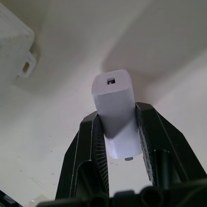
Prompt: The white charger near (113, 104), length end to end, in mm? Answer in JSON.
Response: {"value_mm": 52}

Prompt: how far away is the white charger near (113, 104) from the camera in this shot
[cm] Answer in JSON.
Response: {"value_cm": 8.6}

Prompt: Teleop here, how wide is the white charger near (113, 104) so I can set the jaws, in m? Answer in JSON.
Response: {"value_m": 0.019}

